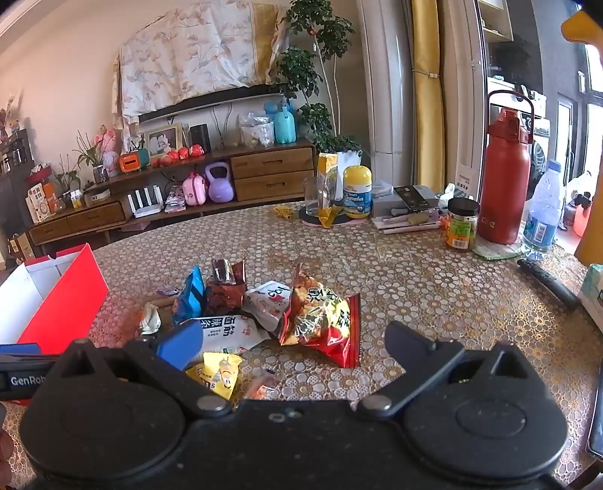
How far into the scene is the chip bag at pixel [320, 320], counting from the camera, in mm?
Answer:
Approx. 275 millimetres.
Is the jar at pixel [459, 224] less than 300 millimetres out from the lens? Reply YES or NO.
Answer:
NO.
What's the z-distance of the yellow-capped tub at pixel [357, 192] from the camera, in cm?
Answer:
Approx. 55.5 centimetres.
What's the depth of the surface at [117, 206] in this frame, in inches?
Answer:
Approx. 65.2 inches.
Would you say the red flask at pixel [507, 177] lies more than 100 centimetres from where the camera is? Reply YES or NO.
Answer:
NO.
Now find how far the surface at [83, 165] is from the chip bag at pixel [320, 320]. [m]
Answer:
Approx. 2.461 metres.
